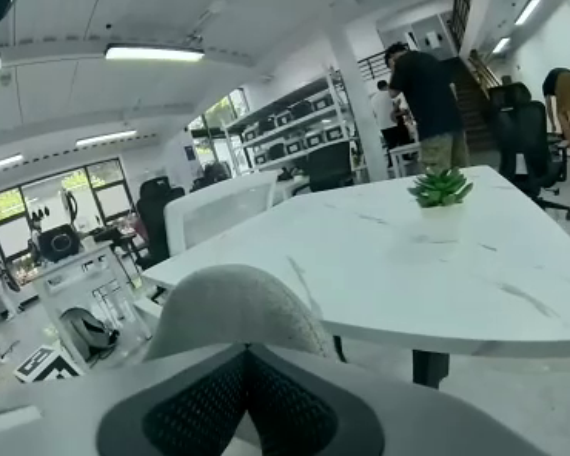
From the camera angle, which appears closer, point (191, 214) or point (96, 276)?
point (191, 214)

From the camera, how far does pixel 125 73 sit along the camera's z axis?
2436 millimetres

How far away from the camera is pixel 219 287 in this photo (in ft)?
0.794

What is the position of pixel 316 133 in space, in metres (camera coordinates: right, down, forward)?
(0.448, -1.286, 3.079)

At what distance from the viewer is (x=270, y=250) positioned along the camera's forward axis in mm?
413

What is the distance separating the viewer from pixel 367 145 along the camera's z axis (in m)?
3.080

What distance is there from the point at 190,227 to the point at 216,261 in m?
0.186

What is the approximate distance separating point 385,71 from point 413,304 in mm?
9132

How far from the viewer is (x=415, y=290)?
0.198 meters

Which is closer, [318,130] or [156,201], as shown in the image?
[156,201]

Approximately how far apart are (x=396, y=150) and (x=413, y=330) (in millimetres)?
2703

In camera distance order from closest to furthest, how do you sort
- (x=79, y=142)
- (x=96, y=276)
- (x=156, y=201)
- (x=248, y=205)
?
(x=248, y=205) → (x=96, y=276) → (x=156, y=201) → (x=79, y=142)

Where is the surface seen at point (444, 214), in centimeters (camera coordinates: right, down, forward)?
(18.4, -1.5, 24.8)

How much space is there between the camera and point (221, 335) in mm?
224

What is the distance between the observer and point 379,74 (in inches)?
274.55

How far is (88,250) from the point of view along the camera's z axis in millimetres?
1239

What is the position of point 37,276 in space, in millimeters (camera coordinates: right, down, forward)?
(-1422, 286, 897)

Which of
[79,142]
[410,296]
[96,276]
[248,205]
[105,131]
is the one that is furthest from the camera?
[105,131]

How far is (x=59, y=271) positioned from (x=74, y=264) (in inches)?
4.30

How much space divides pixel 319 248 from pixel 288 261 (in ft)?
0.173

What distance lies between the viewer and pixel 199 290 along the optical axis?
0.851ft

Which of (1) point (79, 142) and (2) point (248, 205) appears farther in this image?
(1) point (79, 142)

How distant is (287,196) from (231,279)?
2.474 m
